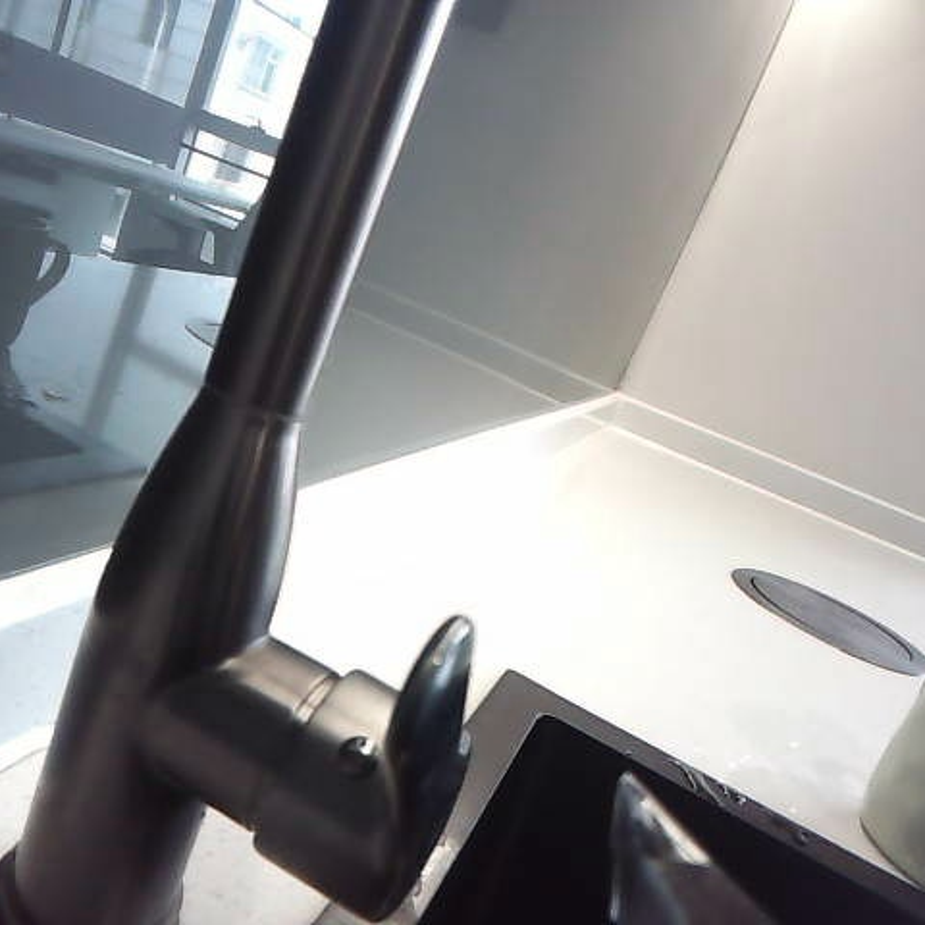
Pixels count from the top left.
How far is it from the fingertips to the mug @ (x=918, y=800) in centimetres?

41.6cm.

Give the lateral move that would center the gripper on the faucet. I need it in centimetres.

3.1cm to the left.

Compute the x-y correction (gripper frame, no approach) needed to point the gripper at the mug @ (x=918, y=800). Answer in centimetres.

25.7cm to the right and 24.8cm down.

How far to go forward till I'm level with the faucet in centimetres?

7.5cm.

